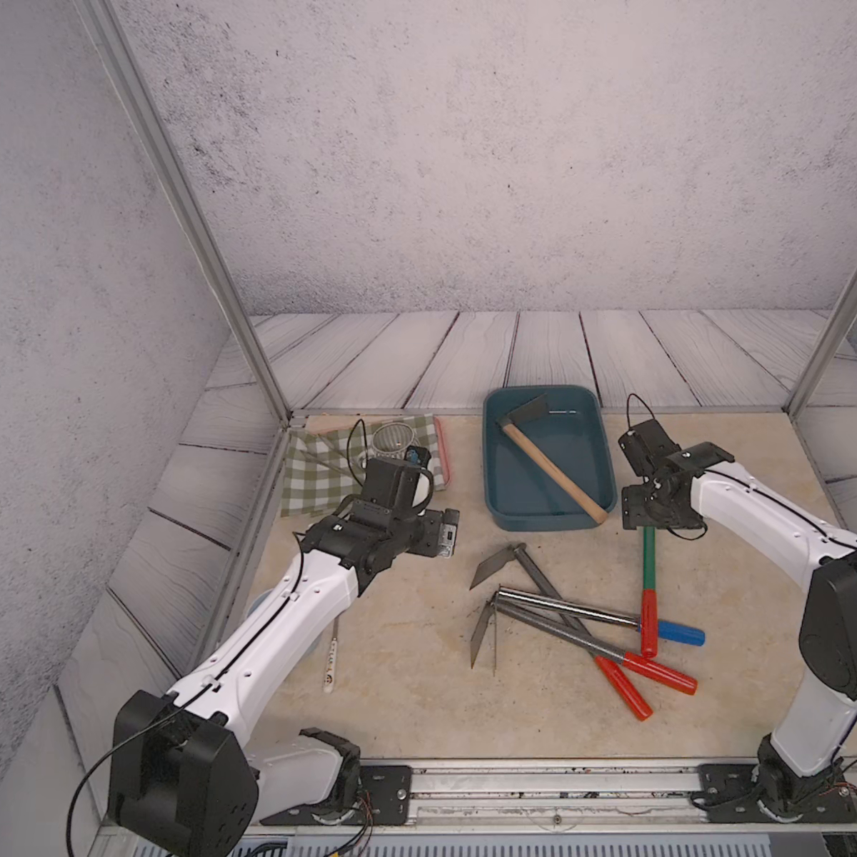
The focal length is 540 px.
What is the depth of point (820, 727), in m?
0.573
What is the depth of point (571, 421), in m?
1.201
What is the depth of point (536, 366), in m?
1.187
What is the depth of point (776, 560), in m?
0.557
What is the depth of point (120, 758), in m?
0.406
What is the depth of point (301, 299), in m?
1.053
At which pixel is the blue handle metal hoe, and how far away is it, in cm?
(680, 633), 86.7 cm
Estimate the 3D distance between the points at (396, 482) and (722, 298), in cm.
77.6
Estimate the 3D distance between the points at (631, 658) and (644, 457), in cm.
32.3
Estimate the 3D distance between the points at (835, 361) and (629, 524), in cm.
65.2
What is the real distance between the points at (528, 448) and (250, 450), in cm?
58.8
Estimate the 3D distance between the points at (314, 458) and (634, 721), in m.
0.784
